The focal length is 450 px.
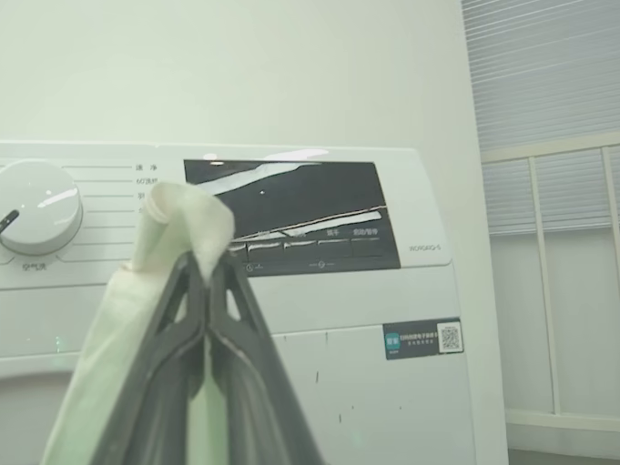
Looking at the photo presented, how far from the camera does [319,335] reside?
309 mm

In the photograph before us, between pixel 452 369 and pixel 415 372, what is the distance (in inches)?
1.24

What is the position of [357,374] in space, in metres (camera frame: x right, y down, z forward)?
(0.031, 0.097, 0.317)

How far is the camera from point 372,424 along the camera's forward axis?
31.8 cm

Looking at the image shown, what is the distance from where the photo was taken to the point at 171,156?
11.78 inches

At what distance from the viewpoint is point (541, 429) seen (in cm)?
175.8

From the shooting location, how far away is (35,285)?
9.35 inches

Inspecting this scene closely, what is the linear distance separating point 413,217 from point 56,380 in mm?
275

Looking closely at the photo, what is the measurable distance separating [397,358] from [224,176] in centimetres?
17.6

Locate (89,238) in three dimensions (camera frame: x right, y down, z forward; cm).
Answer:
(-13.6, 0.4, 25.7)

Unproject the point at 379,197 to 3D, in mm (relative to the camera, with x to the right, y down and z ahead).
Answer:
(50, -26, 357)

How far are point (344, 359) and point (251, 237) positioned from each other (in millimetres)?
105

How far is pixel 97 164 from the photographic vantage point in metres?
0.274

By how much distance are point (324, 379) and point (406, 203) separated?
14.8 cm

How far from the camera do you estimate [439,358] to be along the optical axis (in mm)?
347

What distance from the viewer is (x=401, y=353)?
1.097 feet

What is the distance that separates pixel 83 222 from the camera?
0.847 ft
